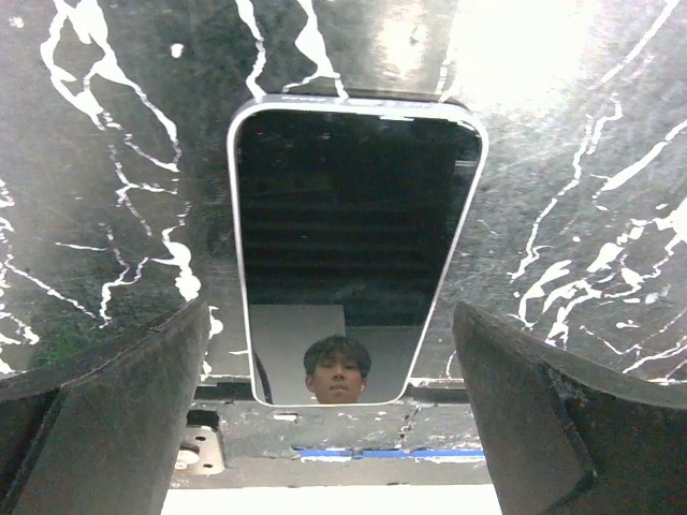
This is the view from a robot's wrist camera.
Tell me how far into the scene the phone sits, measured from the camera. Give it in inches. 4.9
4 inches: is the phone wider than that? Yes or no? no
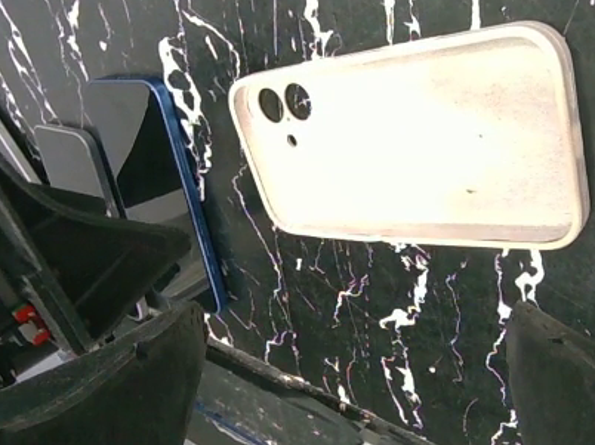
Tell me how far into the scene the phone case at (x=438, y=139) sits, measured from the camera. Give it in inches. 8.5
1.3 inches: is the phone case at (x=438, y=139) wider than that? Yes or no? yes
